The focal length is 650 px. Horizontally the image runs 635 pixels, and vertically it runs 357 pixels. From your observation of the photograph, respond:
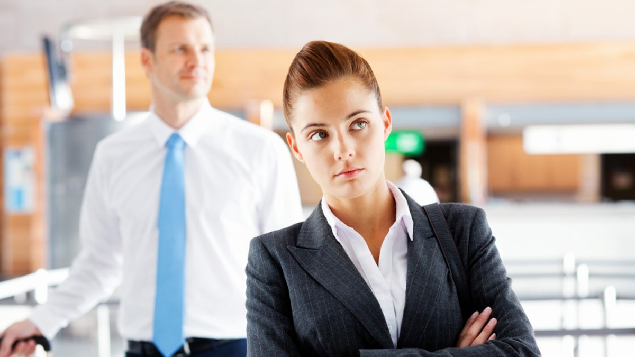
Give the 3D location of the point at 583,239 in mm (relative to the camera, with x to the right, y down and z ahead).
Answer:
(3372, 772, 8195)

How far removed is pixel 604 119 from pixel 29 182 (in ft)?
27.2

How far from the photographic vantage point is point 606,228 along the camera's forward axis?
8125 millimetres

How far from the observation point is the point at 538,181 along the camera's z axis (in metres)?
11.7

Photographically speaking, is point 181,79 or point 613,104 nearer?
point 181,79

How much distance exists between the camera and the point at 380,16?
9.66 metres

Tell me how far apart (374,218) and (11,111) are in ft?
31.2

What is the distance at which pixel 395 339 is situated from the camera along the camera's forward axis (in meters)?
1.31

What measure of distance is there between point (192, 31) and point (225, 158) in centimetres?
41

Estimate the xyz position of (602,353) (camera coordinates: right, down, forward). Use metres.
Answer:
(1.34, 0.82, 3.04)

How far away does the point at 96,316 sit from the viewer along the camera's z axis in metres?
3.36

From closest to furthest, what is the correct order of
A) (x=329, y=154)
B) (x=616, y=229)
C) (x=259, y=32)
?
(x=329, y=154)
(x=616, y=229)
(x=259, y=32)

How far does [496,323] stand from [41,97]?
950 cm

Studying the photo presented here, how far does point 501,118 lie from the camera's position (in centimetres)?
910

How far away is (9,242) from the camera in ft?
31.6

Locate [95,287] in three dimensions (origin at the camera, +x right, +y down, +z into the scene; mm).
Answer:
(-733, 360, 2133)

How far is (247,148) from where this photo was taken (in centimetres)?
207

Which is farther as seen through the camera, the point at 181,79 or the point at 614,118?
the point at 614,118

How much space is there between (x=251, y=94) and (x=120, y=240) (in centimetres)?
724

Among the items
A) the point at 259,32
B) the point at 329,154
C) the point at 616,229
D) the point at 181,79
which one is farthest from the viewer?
the point at 259,32

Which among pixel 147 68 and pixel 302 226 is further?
pixel 147 68

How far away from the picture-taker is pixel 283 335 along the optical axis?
1.32 m

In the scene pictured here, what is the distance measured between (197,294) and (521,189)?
10.7 metres
